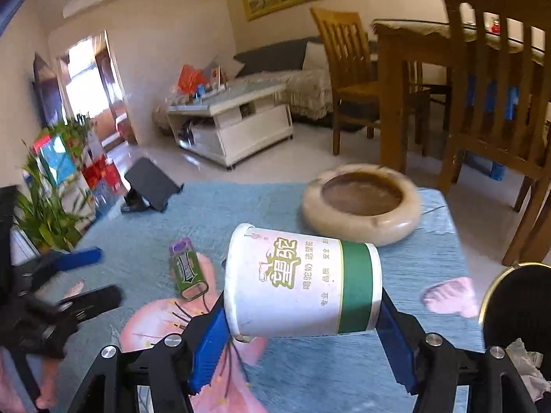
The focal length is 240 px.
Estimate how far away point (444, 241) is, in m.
0.230
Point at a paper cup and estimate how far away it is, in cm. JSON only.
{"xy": [302, 286], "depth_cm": 9.4}
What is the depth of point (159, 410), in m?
0.039
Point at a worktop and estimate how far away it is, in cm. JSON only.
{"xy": [345, 391], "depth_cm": 14.2}
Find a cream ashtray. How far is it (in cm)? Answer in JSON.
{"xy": [362, 204], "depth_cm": 27.8}
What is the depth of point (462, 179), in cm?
107.5
